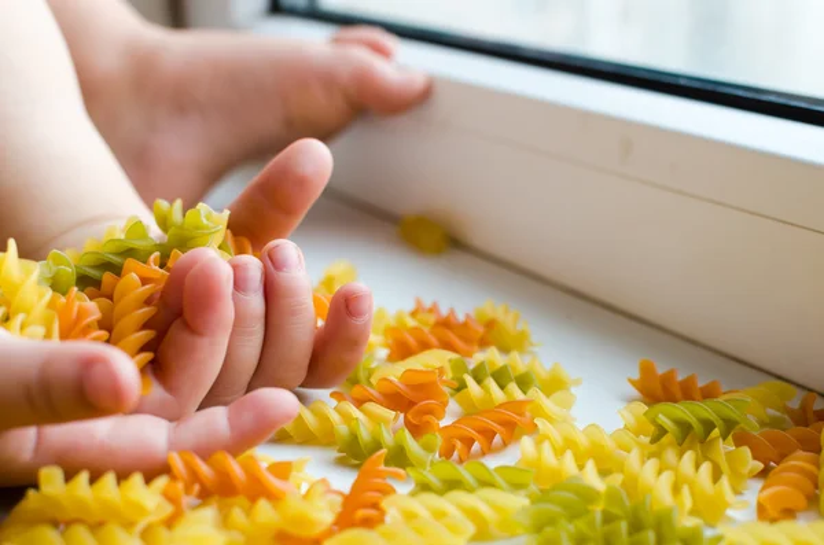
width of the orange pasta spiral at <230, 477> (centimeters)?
1.0
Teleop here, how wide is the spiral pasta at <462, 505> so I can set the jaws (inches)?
0.5
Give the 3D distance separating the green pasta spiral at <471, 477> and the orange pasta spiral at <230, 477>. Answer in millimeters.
62
